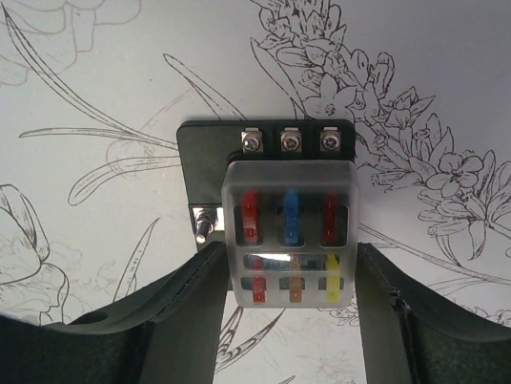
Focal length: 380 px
How far to the left or right of where the gripper is pointing is the yellow fuse @ (332, 264)? Tell me briefly.
From here, 2.0 centimeters to the right.
Find: distance between gripper tips and the blue fuse @ (291, 199). Tell me briefly.
2.7 centimeters in a straight line.
I need to know whether the red fuse @ (249, 199) is less than 6 centimeters from the hand's fingertips. True or false?
true
